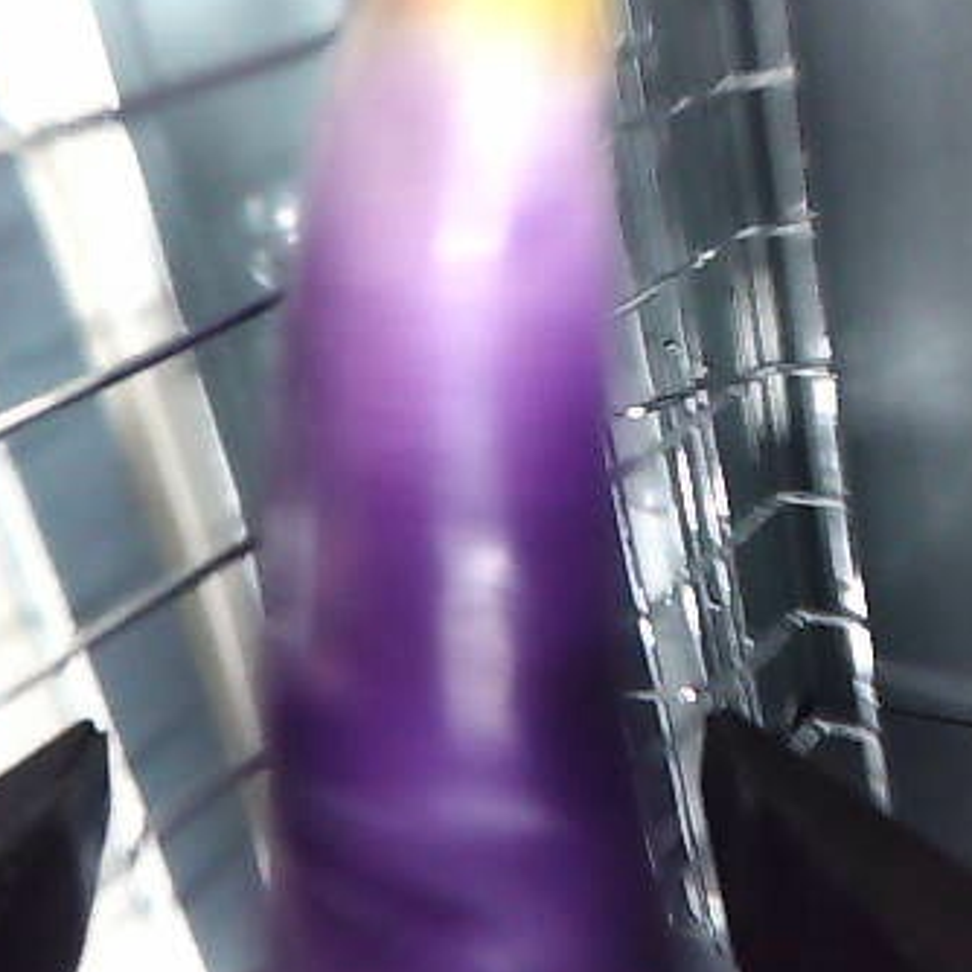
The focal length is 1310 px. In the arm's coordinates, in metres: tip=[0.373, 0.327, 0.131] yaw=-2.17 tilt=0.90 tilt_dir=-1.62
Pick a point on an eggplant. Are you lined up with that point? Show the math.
Eggplant: pixel (455, 624)
Going straight down, the gripper lands at: (414, 759)
Gap right in the picture ~ -0.015 m, ignoring height (the point only appears right of the landing spot because of the viewpoint)
Gap up in the picture ~ 0.015 m
Picture right, in the arm's axes = (cos(yaw), sin(yaw)) = (cos(-2.17), sin(-2.17)) = (-0.564, -0.826)
Picture up, in the arm's axes = (-sin(yaw), cos(yaw)) = (0.826, -0.564)
Move = gap right * picture right + gap up * picture up = -0.015 * (-0.564, -0.826) + 0.015 * (0.826, -0.564) = (0.021, 0.004) m
Target = tip + move = (0.373, 0.327) + (0.021, 0.004) = (0.394, 0.331) m
Distance to move = sqrt(0.021**2 + 0.004**2) = 0.021 m
Lined up (within 0.02 m)? 0.021 >= 0.02, so no
